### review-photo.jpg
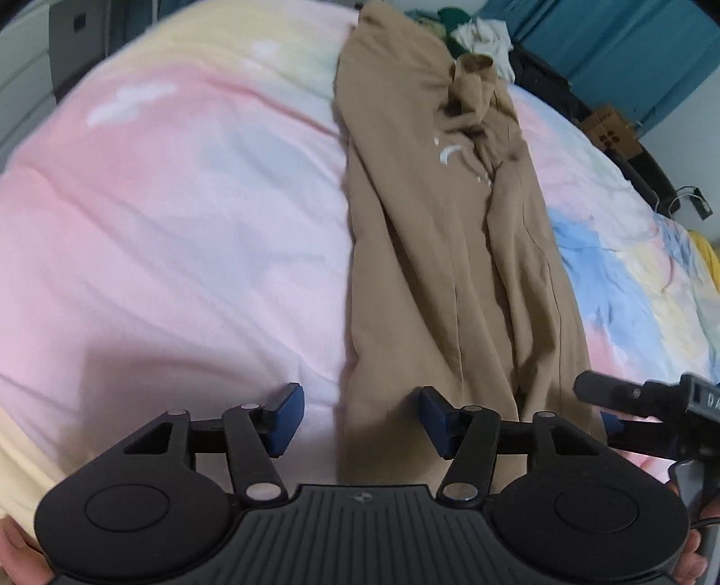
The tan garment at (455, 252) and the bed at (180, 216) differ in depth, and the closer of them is the bed.
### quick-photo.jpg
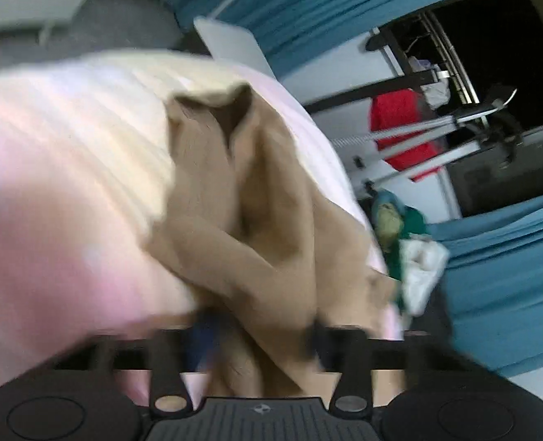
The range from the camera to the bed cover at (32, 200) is 9.8 centimetres.
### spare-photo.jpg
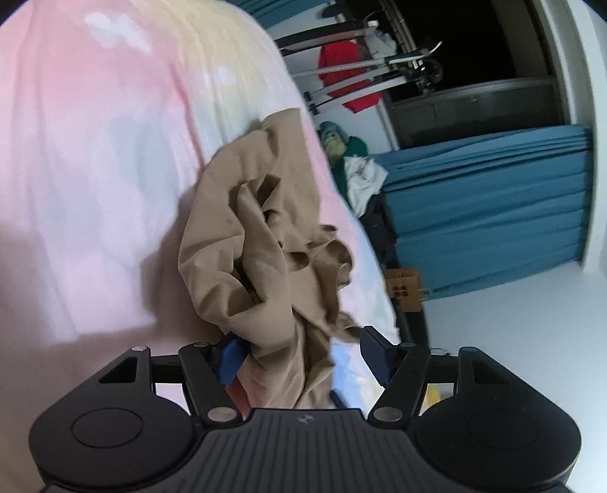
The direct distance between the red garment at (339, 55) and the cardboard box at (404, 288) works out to 158.2 centimetres.
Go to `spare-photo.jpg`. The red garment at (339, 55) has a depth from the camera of 104.5 centimetres.
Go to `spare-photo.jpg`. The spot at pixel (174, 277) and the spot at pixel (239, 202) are 7.4 centimetres apart.
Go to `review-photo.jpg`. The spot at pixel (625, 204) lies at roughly 61.6 centimetres from the camera.
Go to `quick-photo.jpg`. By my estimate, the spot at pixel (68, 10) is 63.6 centimetres from the camera.
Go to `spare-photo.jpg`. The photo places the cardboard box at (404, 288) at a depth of 198.8 centimetres.
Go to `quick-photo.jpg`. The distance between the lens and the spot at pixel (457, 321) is 160.8 centimetres.
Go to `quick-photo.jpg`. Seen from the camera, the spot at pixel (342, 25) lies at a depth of 126.0 centimetres.
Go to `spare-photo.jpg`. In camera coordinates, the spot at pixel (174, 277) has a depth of 18.2 centimetres.
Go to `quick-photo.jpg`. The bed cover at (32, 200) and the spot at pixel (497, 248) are 185.8 centimetres apart.
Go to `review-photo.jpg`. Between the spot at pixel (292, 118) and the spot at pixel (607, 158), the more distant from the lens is the spot at pixel (607, 158).
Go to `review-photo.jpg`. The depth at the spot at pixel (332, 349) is 18.1 centimetres.
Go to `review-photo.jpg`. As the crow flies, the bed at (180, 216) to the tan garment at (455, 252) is 17.7 centimetres.
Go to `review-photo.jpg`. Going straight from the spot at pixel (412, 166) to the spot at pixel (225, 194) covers 14.2 centimetres.
